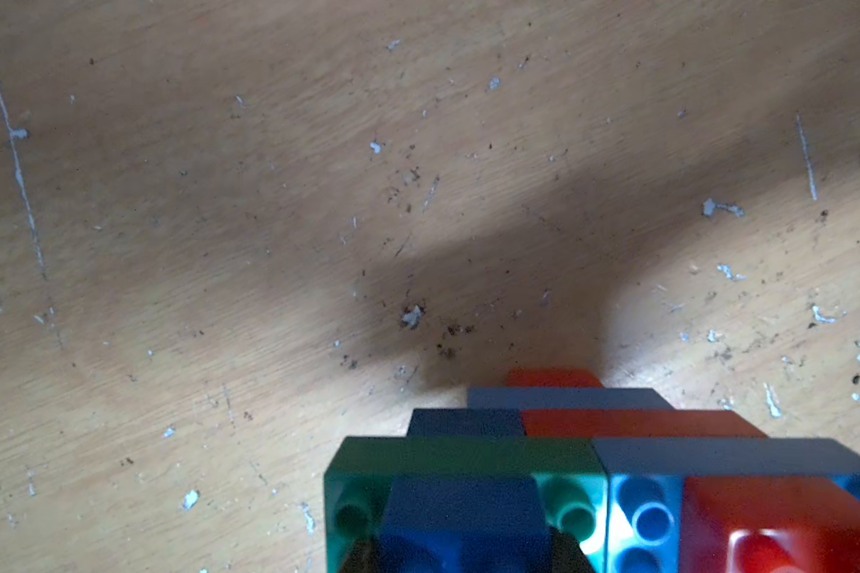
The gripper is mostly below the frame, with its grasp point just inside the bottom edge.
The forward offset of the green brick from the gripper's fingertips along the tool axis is 0.5 in.
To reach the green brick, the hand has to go left.
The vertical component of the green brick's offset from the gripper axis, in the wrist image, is 0.4 in up.
